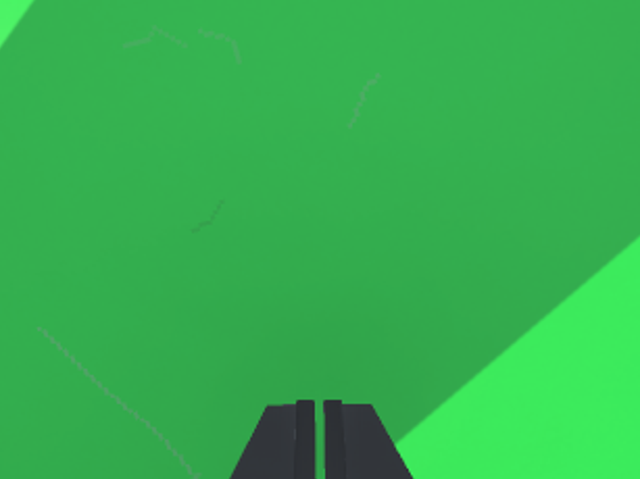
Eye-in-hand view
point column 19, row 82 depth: 119 millimeters
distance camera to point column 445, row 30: 116 millimeters
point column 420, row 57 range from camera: 117 millimeters
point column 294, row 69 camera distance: 118 millimeters
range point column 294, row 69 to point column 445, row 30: 18 millimeters
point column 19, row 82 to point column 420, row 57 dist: 49 millimeters
